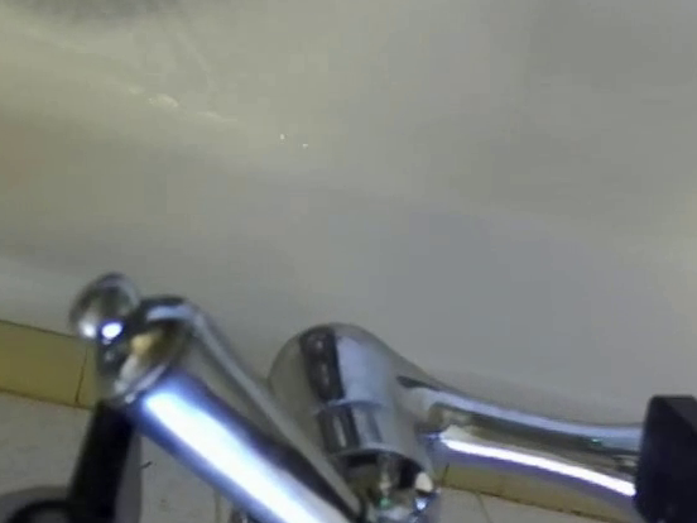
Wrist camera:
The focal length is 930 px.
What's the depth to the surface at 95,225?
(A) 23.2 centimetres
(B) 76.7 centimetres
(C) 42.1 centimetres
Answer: (C)
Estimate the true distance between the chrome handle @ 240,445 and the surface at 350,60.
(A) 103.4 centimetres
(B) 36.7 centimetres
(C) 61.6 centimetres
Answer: (B)
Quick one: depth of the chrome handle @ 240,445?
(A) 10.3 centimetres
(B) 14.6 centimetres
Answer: (B)
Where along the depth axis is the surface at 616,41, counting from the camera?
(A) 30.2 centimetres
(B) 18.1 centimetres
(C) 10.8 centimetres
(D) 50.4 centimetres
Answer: (D)
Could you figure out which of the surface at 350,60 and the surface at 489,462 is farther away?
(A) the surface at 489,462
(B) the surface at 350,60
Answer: (B)
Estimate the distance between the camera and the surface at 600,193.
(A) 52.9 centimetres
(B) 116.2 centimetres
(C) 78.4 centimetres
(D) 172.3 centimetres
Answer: (A)
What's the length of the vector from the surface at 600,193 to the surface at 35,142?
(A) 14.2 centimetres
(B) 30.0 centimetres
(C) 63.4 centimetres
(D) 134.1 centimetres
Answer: (B)
